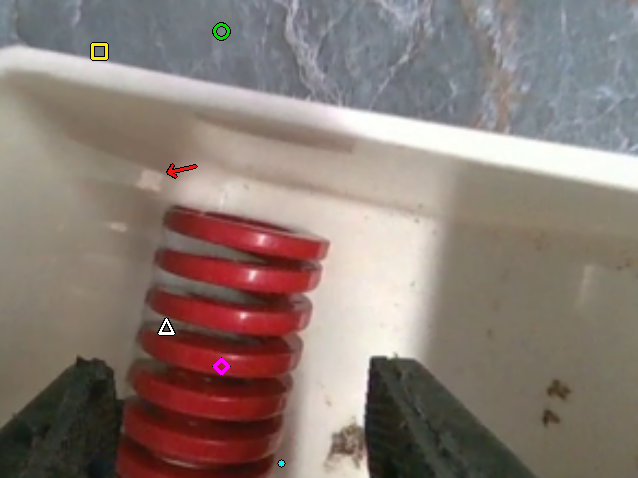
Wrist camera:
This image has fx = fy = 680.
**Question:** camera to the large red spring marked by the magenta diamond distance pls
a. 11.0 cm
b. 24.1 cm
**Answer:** a

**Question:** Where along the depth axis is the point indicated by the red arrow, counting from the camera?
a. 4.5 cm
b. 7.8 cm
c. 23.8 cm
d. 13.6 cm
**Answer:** d

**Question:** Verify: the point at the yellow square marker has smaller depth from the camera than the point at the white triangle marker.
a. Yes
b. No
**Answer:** b

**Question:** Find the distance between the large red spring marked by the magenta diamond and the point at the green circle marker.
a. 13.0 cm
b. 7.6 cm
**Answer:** b

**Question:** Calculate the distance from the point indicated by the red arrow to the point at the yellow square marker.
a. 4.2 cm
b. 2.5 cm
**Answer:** a

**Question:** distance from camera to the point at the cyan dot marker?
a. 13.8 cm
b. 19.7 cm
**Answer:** a

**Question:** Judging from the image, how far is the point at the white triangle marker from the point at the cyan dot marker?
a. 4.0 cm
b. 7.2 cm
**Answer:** a

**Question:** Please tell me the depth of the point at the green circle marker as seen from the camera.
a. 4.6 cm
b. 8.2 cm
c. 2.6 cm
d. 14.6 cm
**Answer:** d

